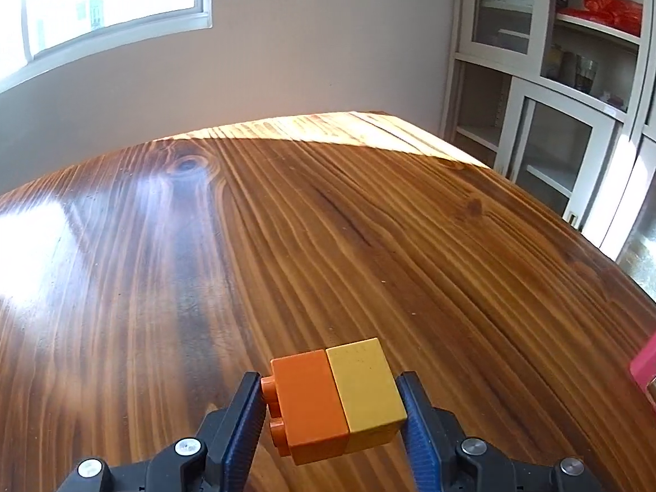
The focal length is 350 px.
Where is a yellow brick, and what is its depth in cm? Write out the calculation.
Location: (368, 394)
Edges: (340, 400), (396, 387)
Apparent size = sqrt((396 - 340)^2 + (400 - 387)^2) = 57 px
True size: about 1.8 cm
Depth = focal length * true size / apparent size = 350 * 1.8 / 57 = 11.1 cm
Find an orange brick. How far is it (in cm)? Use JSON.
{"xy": [312, 432], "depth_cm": 9.7}
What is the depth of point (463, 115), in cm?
134.1
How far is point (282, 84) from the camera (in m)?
1.047
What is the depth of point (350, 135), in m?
0.555
